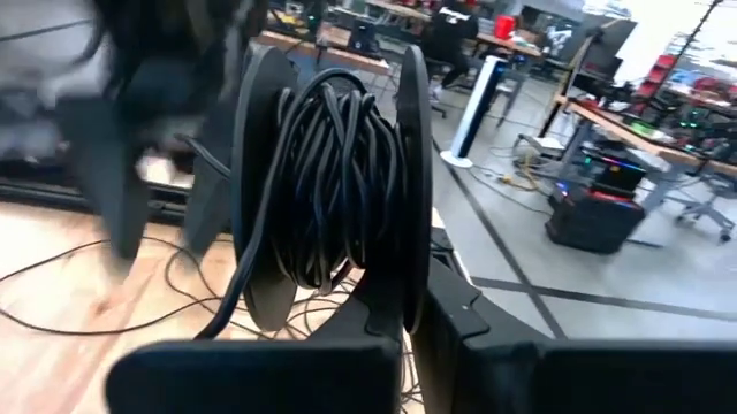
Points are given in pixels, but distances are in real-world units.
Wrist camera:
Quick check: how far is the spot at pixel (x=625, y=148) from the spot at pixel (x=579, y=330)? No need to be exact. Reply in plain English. Around 1.8 metres, point to point.
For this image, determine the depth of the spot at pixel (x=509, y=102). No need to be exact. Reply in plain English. I'd estimate 4.5 metres.
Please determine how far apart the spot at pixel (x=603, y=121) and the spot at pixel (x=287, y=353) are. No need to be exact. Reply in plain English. 3.3 metres or so.
